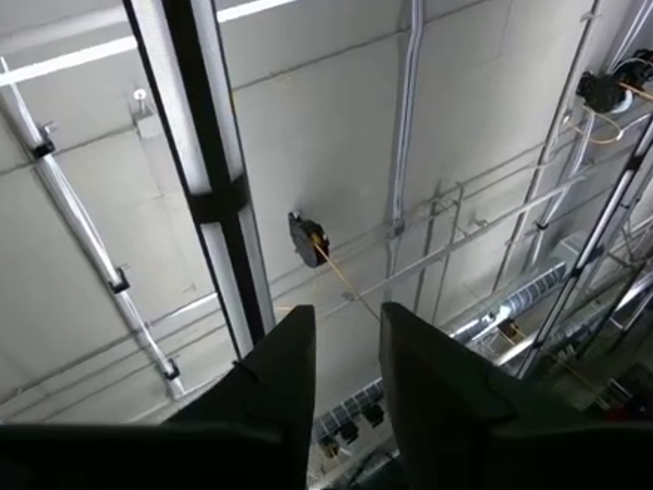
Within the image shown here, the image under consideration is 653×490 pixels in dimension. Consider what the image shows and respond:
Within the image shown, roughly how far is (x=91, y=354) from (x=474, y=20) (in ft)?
9.241

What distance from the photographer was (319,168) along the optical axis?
271.6 centimetres

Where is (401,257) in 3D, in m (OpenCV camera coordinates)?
(0.570, 0.096, 3.742)

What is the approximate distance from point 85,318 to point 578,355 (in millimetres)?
5389

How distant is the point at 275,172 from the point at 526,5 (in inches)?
66.77

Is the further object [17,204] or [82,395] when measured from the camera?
[82,395]

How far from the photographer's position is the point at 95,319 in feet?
8.284

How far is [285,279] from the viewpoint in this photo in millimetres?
3186

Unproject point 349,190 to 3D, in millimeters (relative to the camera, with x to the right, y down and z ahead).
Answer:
(136, -333, 2959)

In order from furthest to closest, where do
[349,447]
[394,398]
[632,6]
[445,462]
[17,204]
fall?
[349,447]
[632,6]
[17,204]
[394,398]
[445,462]

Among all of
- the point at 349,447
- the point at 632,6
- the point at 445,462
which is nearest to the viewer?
the point at 445,462

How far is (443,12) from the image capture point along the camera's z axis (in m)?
2.464

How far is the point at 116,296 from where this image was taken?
2486 mm

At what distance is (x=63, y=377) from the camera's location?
2.698 metres

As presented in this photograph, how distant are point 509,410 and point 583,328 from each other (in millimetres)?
6427

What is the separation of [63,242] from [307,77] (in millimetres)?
1380

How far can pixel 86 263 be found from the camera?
2262mm

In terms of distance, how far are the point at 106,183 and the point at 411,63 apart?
164.9 centimetres

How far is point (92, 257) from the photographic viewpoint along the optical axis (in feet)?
7.393

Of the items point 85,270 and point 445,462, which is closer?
point 445,462

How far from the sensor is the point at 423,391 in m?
0.078

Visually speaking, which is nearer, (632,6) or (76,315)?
(76,315)

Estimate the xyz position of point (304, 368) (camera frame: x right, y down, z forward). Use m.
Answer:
(-0.004, 0.019, 0.076)
